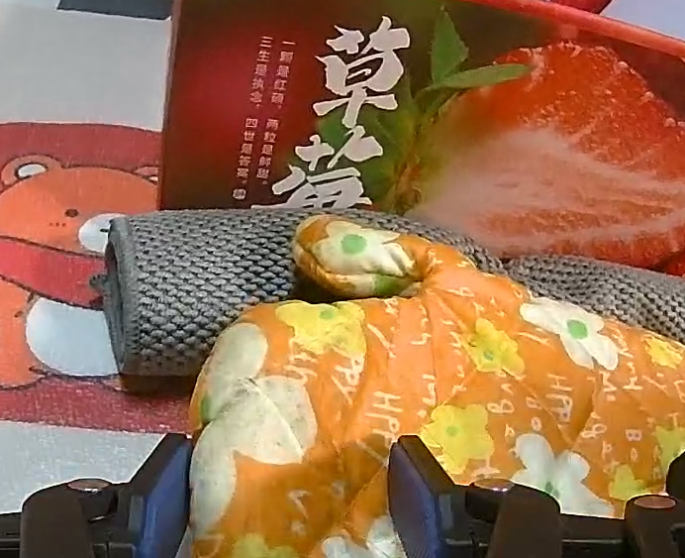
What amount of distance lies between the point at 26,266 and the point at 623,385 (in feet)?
0.672

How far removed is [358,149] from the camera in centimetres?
24.2

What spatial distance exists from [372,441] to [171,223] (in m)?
0.115

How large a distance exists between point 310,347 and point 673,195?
186 millimetres

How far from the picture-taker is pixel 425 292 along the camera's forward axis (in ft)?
0.612

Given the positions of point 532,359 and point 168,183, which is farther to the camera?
point 168,183

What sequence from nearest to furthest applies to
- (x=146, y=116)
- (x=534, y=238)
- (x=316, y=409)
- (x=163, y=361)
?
(x=316, y=409) → (x=163, y=361) → (x=534, y=238) → (x=146, y=116)

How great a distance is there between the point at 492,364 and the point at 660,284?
0.128 m

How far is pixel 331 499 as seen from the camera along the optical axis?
0.471 feet

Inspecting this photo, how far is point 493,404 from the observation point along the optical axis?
0.168 metres

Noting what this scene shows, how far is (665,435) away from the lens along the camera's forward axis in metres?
0.179

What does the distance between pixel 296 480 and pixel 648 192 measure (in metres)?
0.196

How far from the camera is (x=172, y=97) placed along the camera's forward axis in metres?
0.222

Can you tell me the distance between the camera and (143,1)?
0.468 metres

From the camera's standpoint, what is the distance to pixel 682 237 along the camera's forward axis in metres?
0.286

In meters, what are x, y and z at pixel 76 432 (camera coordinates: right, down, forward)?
(-0.079, 0.046, 0.206)

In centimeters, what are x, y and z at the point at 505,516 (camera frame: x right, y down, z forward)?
(2.2, 3.2, 9.4)

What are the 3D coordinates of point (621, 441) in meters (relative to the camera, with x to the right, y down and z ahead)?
(0.072, 0.042, 0.177)

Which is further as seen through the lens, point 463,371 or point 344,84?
point 344,84

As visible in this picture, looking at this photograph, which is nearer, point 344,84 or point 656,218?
point 344,84

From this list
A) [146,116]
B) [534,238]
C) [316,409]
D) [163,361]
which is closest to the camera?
[316,409]

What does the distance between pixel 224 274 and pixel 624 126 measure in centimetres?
15.0

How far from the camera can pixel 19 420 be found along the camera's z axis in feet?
0.668
